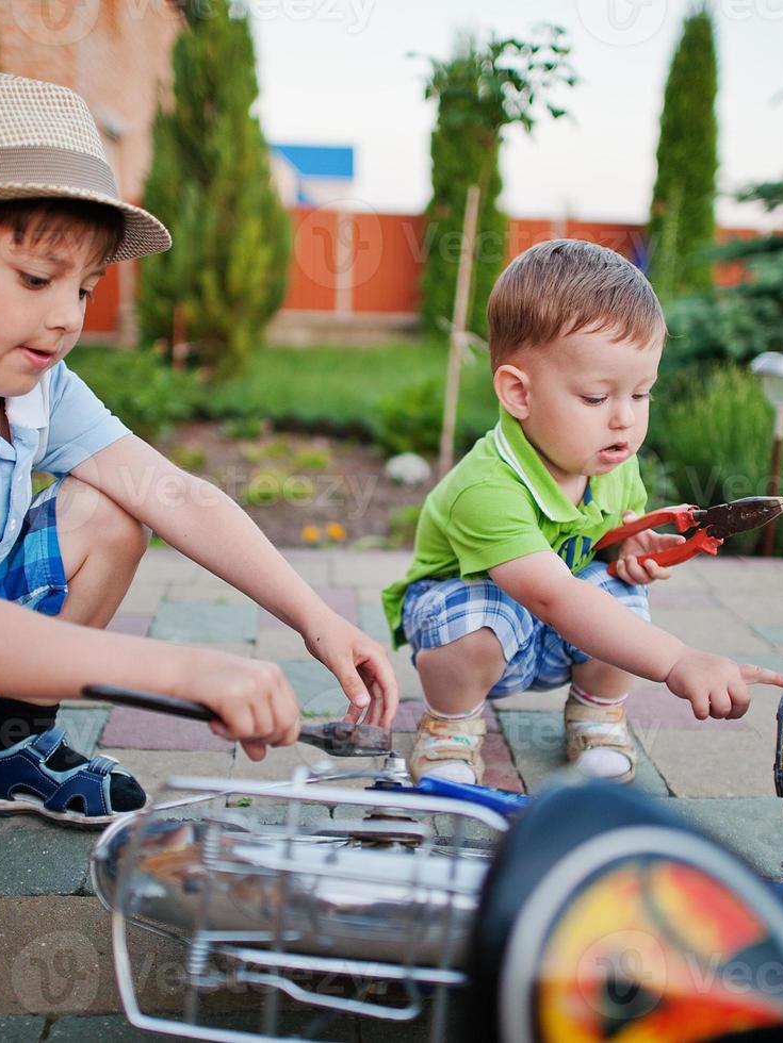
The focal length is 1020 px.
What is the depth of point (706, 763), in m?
2.219
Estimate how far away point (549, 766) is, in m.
2.213
